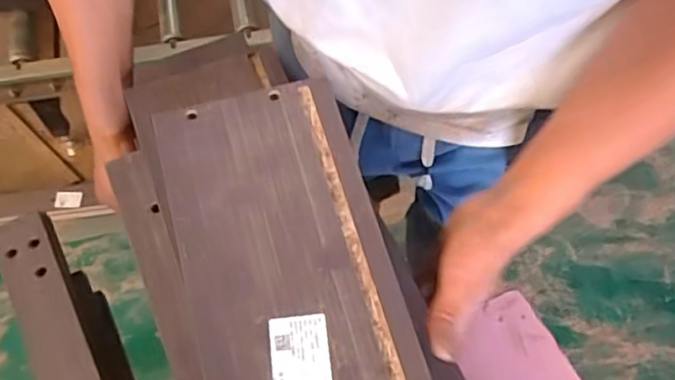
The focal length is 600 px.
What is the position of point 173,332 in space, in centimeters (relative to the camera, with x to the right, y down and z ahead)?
(-13.6, 11.9, 49.3)

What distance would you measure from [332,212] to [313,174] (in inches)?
1.46

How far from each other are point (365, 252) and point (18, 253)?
345 millimetres

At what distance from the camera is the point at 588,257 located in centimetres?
140.7

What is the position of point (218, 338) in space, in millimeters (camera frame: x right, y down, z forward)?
(-84, 105, 417)

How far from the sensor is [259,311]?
0.427 m

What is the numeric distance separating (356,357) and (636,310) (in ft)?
3.797

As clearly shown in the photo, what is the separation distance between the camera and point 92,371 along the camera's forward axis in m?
0.516

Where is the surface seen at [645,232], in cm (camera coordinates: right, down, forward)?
(72.9, 10.4, 143.5)

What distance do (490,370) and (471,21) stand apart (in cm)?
39.9

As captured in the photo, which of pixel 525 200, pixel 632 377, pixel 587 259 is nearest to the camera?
pixel 525 200

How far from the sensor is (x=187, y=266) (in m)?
0.447

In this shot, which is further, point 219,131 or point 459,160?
point 459,160

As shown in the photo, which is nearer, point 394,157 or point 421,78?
point 421,78

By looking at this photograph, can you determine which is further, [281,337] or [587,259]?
[587,259]

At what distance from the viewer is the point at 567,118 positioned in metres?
0.468

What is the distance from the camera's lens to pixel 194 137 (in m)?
0.497

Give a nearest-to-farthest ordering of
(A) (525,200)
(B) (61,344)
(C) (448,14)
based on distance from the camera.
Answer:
(C) (448,14) < (A) (525,200) < (B) (61,344)

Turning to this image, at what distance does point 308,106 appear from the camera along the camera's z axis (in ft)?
1.675

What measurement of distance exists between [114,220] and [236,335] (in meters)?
1.164

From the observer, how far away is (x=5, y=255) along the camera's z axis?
567 mm

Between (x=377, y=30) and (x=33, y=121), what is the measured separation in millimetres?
1393

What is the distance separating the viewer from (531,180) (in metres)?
0.476
